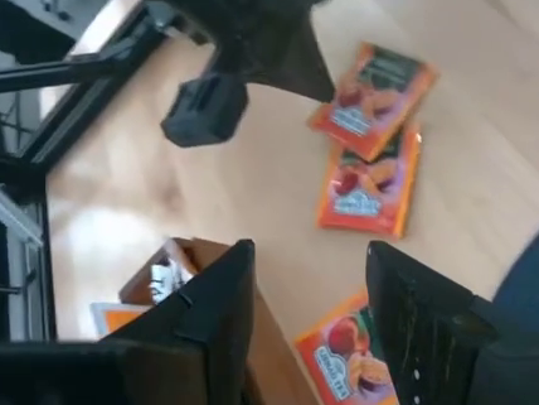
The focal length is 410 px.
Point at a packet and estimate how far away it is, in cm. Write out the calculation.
Position in the image: (384, 86)
Edges: (342, 144), (403, 55)
Apparent size = sqrt((403 - 342)^2 + (144 - 55)^2) = 108 px
Real size: about 7.4 cm
Distance from the camera = focal length * real size / apparent size = 410 * 7.4 / 108 = 28.1 cm
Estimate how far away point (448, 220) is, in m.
0.238
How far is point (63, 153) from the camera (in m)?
0.569
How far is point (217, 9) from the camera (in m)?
0.220
